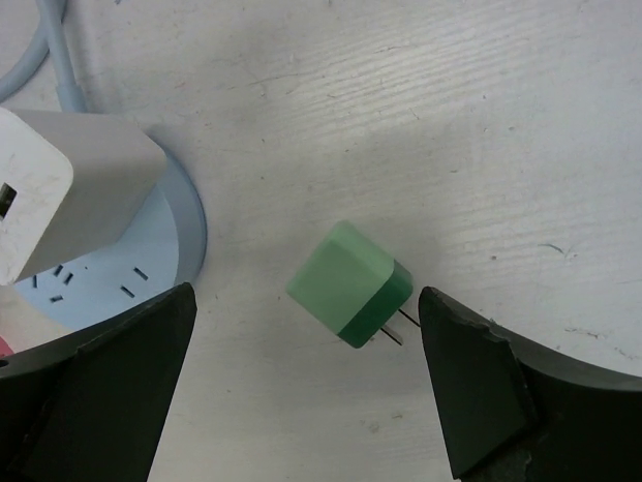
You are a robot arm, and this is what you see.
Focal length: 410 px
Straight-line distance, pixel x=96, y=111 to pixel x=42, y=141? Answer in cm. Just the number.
9.5
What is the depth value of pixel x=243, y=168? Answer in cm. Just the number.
19.8
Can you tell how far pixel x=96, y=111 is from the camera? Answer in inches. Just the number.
7.9
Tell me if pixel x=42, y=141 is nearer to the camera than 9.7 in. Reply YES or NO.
YES
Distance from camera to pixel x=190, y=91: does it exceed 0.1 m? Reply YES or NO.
YES
